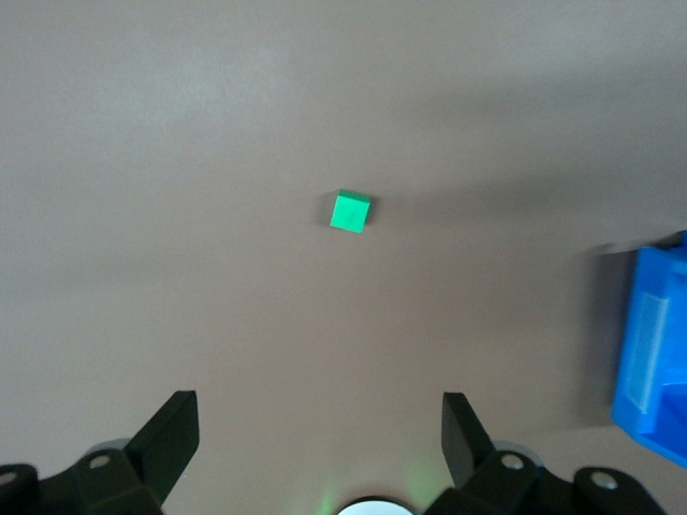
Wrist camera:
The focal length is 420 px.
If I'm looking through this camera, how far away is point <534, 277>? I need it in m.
About 0.503 m
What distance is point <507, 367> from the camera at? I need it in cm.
About 54.3 cm
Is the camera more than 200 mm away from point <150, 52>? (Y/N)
Y
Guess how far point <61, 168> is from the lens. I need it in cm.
About 46.7 cm
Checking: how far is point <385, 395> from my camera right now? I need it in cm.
About 56.2 cm
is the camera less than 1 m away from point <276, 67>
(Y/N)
Y
